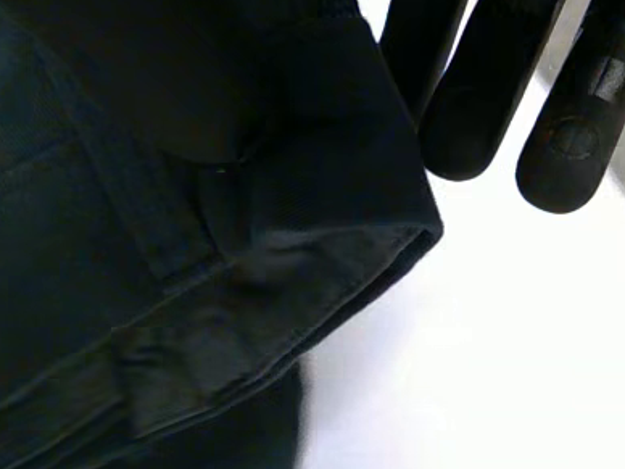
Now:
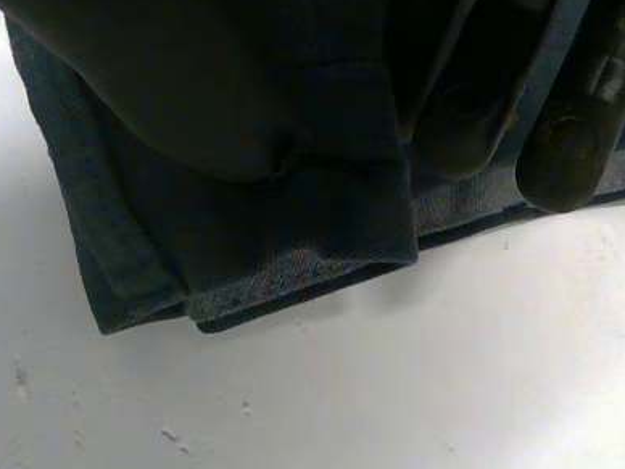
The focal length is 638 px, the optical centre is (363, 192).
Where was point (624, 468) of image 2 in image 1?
out of view
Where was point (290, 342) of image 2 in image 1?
out of view
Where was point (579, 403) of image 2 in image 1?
out of view
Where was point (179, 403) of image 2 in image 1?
out of view
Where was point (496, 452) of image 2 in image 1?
out of view
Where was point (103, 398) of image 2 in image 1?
out of view
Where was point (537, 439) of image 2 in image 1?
out of view
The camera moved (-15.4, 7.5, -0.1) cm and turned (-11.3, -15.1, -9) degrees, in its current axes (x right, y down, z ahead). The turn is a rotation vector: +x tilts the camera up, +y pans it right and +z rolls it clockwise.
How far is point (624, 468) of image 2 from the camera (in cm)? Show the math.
In image 1: out of view, so can't triangulate
Depth ≈ 17.7 cm
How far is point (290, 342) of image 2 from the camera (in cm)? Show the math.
In image 1: out of view, so can't triangulate
Depth ≈ 14.7 cm
